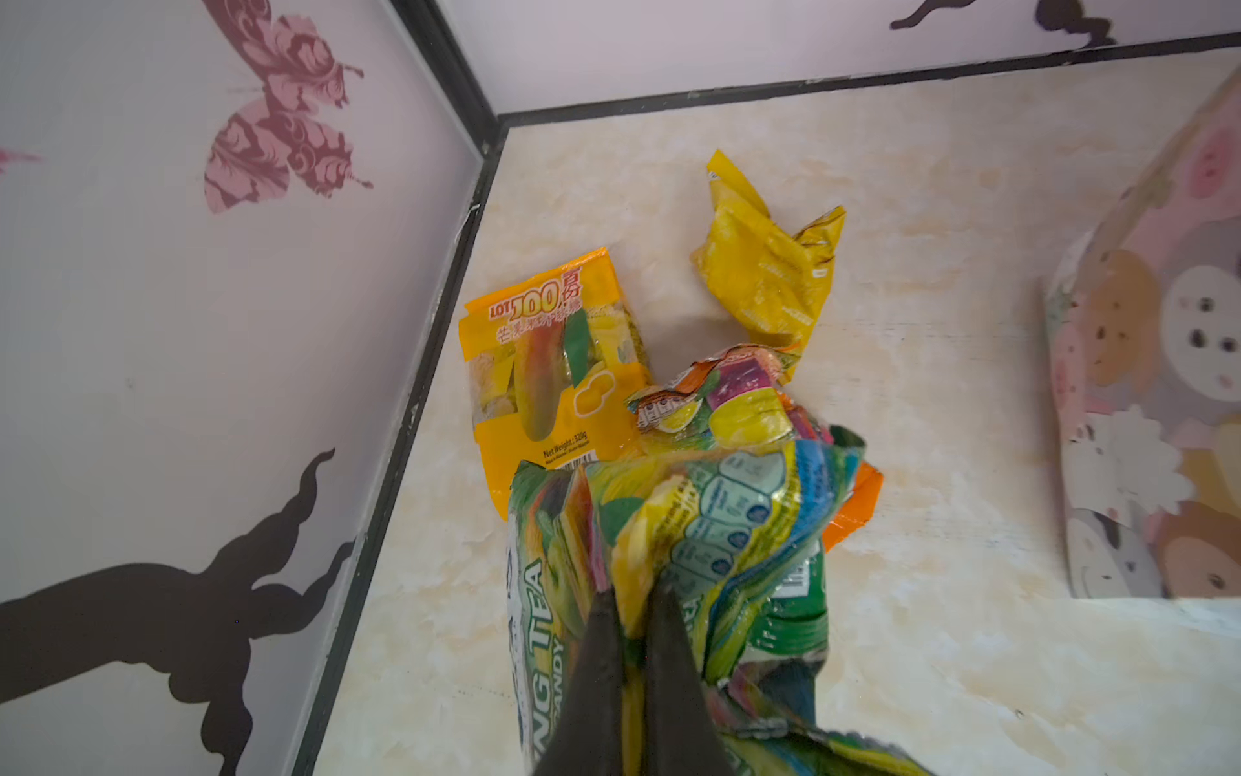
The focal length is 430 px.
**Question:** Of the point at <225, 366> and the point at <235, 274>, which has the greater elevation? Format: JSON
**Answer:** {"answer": "point at <235, 274>"}

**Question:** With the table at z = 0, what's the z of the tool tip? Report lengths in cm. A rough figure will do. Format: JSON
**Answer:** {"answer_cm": 22}

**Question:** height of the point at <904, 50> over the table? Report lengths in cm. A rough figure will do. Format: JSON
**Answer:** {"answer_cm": 0}

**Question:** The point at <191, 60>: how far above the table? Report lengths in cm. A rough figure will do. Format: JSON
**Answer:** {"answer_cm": 21}

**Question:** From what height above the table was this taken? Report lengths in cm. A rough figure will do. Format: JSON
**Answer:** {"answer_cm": 33}

